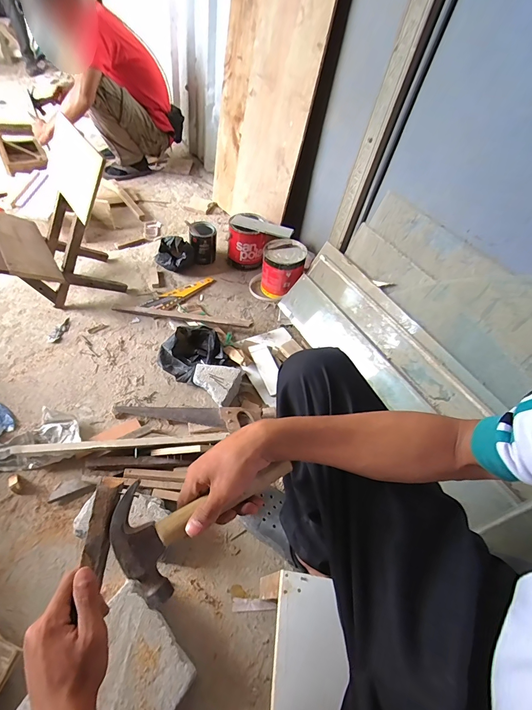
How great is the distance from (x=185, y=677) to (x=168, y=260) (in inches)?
46.36

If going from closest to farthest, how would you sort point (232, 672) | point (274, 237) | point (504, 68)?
1. point (232, 672)
2. point (504, 68)
3. point (274, 237)

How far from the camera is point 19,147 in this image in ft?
5.545

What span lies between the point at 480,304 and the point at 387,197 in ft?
1.299

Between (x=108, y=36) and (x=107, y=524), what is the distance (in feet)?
6.120

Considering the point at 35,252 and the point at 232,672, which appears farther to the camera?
the point at 35,252

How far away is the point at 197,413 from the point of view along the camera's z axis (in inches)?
33.48

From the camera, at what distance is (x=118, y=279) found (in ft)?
3.993

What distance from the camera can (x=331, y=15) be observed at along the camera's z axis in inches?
35.67

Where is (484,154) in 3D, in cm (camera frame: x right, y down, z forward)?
(50.2, -45.5, 89.7)

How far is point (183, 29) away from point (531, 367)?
1.968 meters

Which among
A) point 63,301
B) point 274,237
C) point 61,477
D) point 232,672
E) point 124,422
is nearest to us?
point 232,672

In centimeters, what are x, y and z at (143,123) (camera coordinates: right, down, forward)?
(-60.6, -107.1, 163.5)

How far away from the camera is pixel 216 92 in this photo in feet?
5.350

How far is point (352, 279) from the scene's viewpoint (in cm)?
108.5

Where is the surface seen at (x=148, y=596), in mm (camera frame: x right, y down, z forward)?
(-124, 253, 300)

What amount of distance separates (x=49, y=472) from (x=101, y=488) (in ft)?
1.857

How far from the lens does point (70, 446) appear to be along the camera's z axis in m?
0.687

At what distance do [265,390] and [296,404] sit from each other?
0.535 m

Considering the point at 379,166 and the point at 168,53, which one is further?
the point at 168,53

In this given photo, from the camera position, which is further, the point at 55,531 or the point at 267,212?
the point at 267,212

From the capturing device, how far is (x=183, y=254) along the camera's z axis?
3.967 feet

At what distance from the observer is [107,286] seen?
1.118 metres
